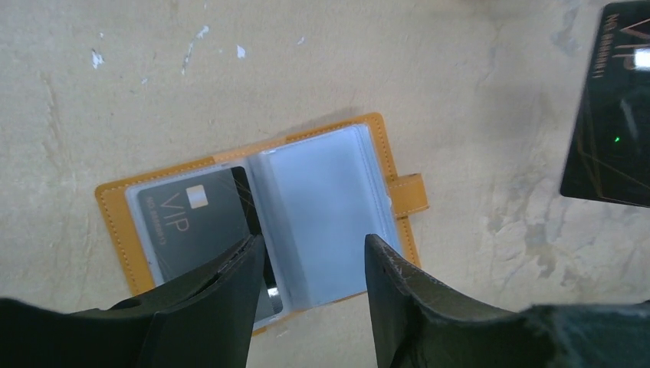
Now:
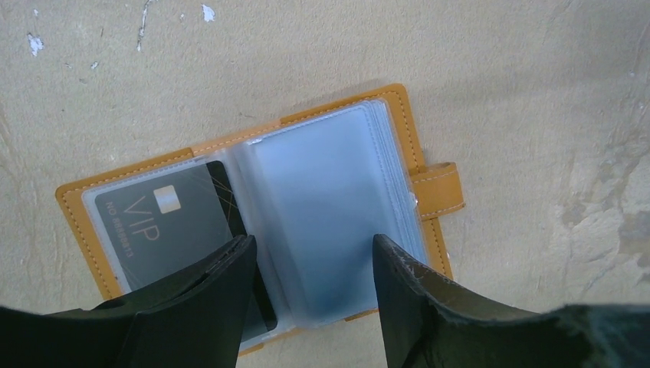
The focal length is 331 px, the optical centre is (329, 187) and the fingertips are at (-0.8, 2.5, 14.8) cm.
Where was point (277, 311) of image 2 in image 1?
[282, 297]
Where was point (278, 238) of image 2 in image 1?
[286, 234]
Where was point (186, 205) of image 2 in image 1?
[212, 202]
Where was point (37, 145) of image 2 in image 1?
[84, 141]
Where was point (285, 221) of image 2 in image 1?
[292, 220]
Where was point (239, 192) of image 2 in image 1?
[254, 193]
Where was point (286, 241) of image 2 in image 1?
[292, 236]
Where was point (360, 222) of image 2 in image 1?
[352, 221]
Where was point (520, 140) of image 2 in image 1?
[459, 166]
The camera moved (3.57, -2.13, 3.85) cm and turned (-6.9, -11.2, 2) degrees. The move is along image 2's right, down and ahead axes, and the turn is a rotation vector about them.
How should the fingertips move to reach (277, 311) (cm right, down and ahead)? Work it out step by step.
In image 1: (282, 297)
Lens distortion: small
Without the rotation = (282, 297) rotated by (6.9, 11.2, -2) degrees = (351, 254)
Parallax in x = 351 − 277 = 74 px
Pixels from centre = 351 − 329 = 22 px
Depth = (focal length × move right − pixels from centre × move ahead) / parallax = (331 × 3.57 − 22 × 3.85) / 74 = (1181.67 − 84.7) / 74 = 1096.97 / 74 = 14.8 cm
Right of the camera = (x − centre x) × depth / focal length = (277 − 329) × 14.8 / 331 = -2.3 cm
Down from the camera = (y − centre y) × depth / focal length = (311 − 187) × 14.8 / 331 = 5.5 cm
Offset = (right, down, depth) − fingertips = (-2.3, 5.5, 14.8) − (-0.8, 2.5, 14.8) = (-1.5, 3.0, 0.0) cm
Would the fingertips close on that exact spot? no
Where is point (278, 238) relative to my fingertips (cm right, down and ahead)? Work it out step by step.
In image 1: (286, 234)
Lens distortion: small
Without the rotation = (286, 234) rotated by (6.9, 11.2, -2) degrees = (352, 194)
Parallax in x = 352 − 278 = 74 px
Pixels from centre = 352 − 329 = 23 px
Depth = (focal length × move right − pixels from centre × move ahead) / parallax = (331 × 3.57 − 23 × 3.85) / 74 = (1181.67 − 88.55) / 74 = 1093.12 / 74 = 14.8 cm
Right of the camera = (x − centre x) × depth / focal length = (278 − 329) × 14.8 / 331 = -2.3 cm
Down from the camera = (y − centre y) × depth / focal length = (238 − 187) × 14.8 / 331 = 2.3 cm
Offset = (right, down, depth) − fingertips = (-2.3, 2.3, 14.8) − (-0.8, 2.5, 14.8) = (-1.5, -0.2, 0.0) cm
Would the fingertips close on that exact spot? yes
